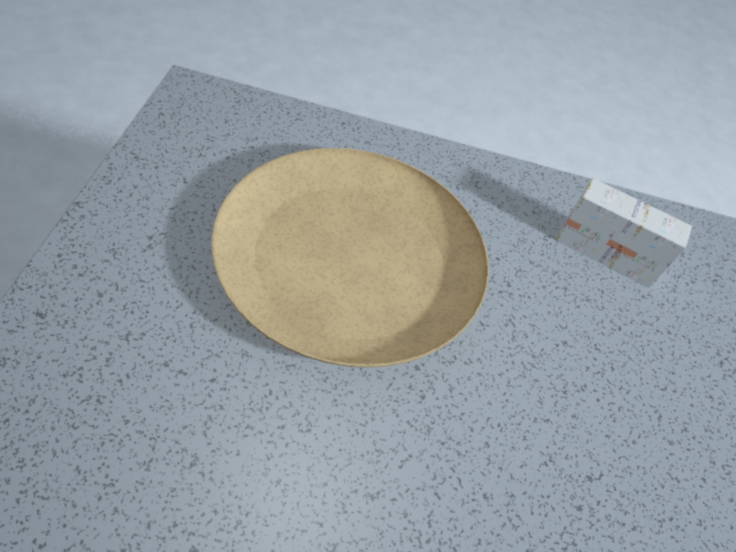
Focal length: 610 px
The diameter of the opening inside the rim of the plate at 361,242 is 0.27 metres.
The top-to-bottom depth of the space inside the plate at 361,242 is 0.02 metres.
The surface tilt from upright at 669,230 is 90 degrees.
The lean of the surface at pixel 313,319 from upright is 90 degrees.
